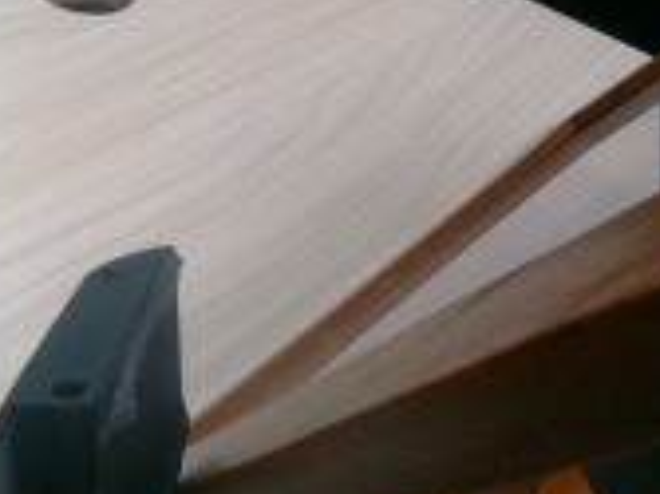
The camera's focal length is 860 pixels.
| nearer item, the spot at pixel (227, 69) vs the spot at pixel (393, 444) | the spot at pixel (393, 444) |
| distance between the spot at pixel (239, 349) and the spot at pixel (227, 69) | 0.19 m |
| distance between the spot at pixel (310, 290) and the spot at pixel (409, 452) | 0.26 m |
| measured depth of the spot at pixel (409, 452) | 0.07 m |
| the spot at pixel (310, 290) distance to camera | 0.33 m |
